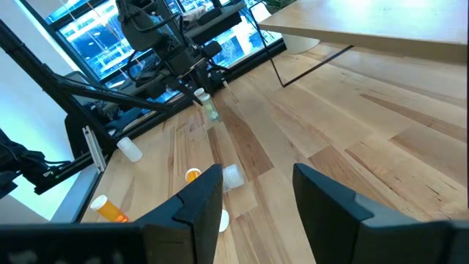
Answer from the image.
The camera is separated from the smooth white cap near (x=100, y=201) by 384 mm.
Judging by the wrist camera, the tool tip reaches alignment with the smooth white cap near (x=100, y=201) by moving down.
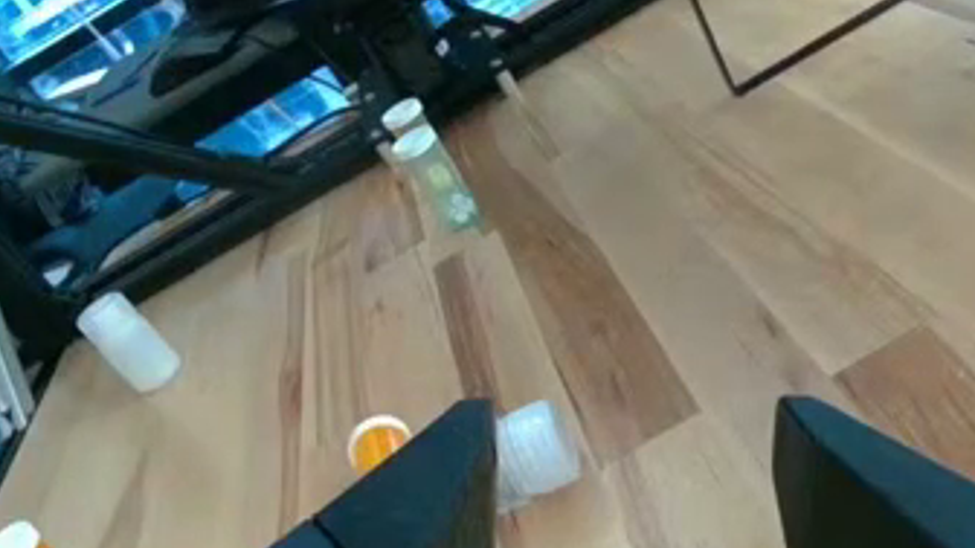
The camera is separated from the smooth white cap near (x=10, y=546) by 384 mm.
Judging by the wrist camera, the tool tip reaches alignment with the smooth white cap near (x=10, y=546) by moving down.
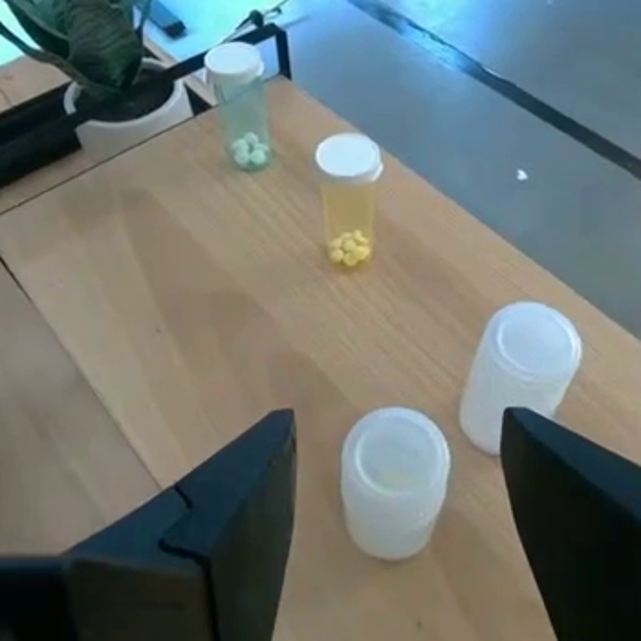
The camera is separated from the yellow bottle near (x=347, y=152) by 242 mm.
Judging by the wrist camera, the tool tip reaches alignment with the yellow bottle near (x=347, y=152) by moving up.
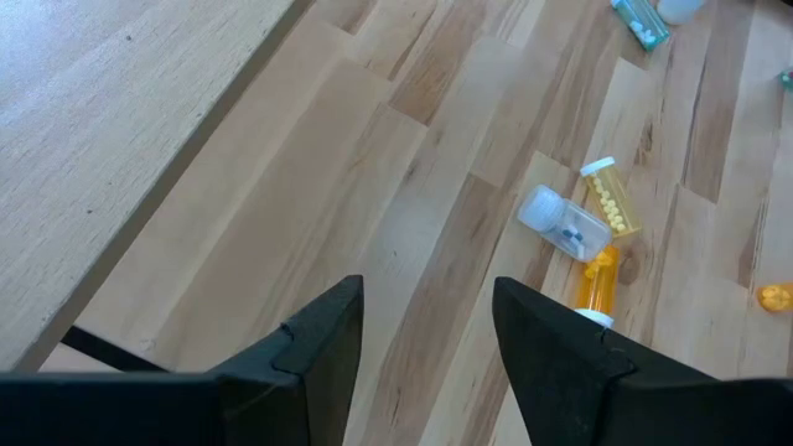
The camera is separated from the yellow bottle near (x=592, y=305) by 292 mm.
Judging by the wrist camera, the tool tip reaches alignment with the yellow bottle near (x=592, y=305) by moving down.
